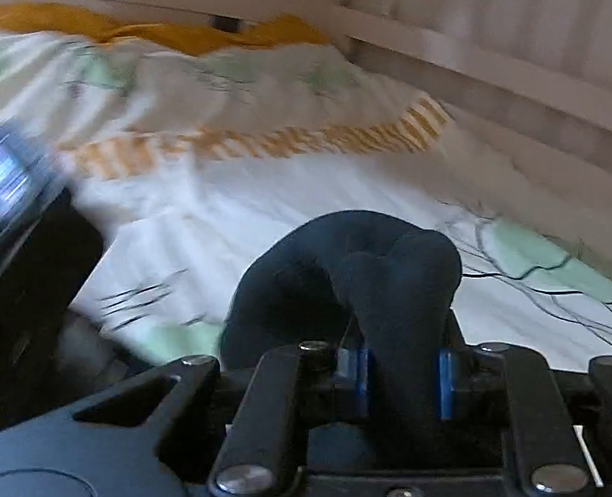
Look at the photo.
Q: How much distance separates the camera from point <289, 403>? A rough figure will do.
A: ~8 centimetres.
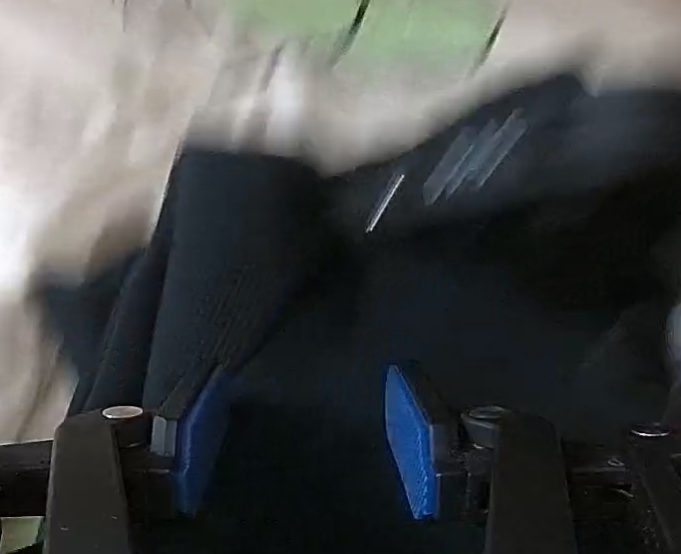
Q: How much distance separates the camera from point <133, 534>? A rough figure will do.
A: ~7 centimetres.
